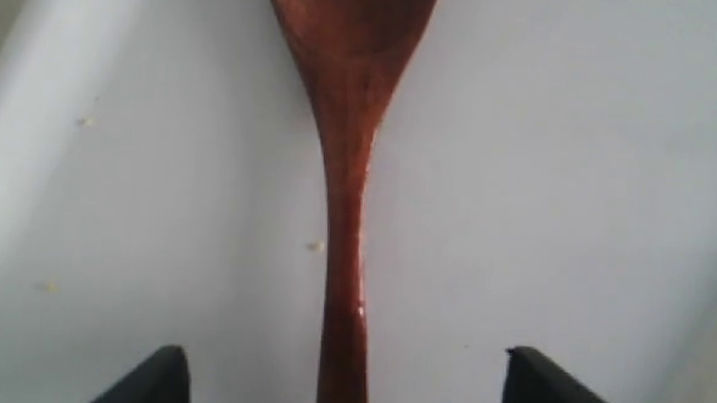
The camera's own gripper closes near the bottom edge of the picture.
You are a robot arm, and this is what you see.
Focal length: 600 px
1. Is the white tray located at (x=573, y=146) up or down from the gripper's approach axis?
Move the gripper up.
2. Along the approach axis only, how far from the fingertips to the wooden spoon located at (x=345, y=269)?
Something like 2.6 centimetres.
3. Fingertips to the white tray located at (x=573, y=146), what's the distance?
I'd put it at 7.8 centimetres.
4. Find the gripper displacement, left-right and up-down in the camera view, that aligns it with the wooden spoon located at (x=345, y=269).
That's 0.1 centimetres left and 1.5 centimetres up.
